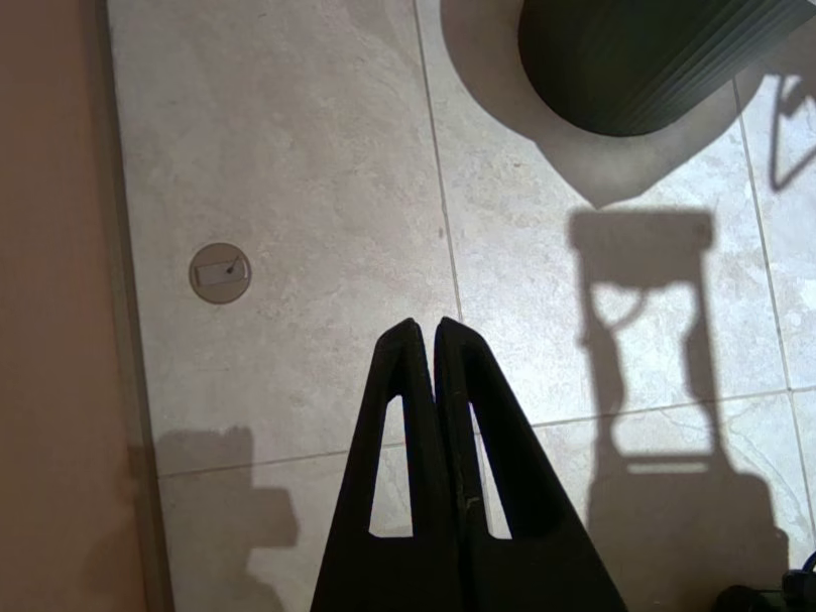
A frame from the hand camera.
### Estimate the real-world distance between the bin and the round floor plug. Use metres.
0.393 m

### the round floor plug, width
Use metres.
0.058 m

### Guess how far the round floor plug is from the lens. Use metres.
0.630 m

### How far away does the bin sit from the point where this was shot? Use metres.
0.521 m

